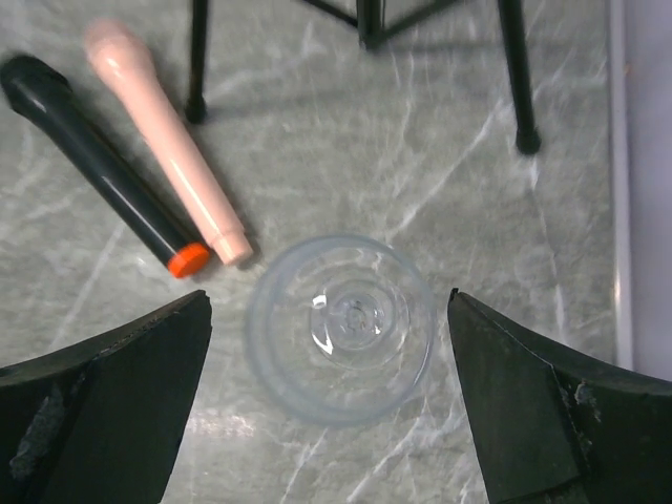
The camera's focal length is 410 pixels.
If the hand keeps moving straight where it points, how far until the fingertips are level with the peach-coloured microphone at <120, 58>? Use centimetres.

Looks like 24.9 centimetres.

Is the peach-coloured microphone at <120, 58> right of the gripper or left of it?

It's left for the peach-coloured microphone at <120, 58>.

